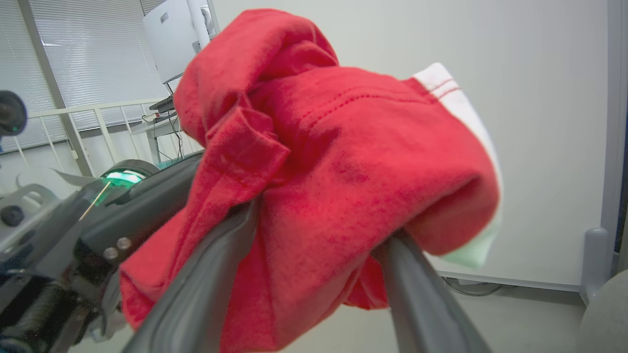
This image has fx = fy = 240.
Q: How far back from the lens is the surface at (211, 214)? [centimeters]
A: 7.8
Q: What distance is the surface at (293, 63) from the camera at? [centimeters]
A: 10.0
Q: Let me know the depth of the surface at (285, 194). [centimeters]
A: 8.4
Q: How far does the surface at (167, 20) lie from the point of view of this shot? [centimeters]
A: 102.2
